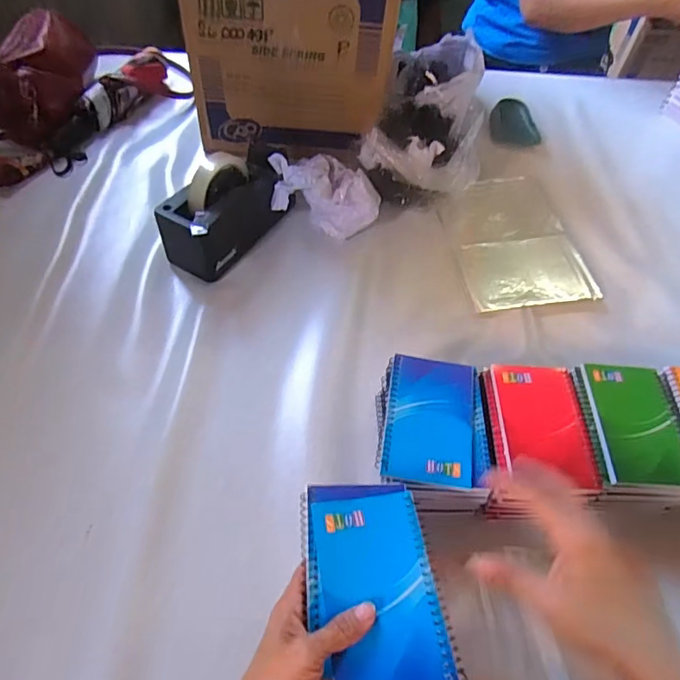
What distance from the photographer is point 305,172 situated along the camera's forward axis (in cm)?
64.6

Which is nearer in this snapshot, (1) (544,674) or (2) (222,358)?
(1) (544,674)

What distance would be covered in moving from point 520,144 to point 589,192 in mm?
144

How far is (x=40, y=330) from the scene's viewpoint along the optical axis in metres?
0.60

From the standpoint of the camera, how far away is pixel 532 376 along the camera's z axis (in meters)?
0.52

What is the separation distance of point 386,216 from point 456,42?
0.39 meters

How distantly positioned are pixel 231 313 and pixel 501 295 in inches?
13.81

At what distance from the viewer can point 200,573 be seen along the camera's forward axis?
0.46 m

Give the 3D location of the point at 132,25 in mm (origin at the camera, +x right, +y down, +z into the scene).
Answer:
(-684, -1037, 1657)

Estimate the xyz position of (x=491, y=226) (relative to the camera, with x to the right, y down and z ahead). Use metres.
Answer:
(0.220, -0.165, 0.730)

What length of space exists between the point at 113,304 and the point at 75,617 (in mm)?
354

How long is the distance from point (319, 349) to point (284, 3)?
43.6 centimetres

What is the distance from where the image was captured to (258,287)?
0.65m

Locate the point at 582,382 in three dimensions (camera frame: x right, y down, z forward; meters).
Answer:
(0.252, 0.044, 0.521)

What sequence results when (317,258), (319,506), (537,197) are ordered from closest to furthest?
1. (319,506)
2. (317,258)
3. (537,197)

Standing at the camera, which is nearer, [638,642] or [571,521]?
[638,642]

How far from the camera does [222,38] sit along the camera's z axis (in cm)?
65.7

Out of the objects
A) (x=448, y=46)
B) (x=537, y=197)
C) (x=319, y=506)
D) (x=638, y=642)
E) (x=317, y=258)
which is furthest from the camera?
(x=448, y=46)

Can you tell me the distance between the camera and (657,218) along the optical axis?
0.79m

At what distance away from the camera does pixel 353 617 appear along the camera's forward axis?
34.5cm

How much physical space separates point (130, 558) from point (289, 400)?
0.707 feet

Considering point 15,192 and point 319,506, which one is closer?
point 319,506

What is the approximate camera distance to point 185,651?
16.53 inches
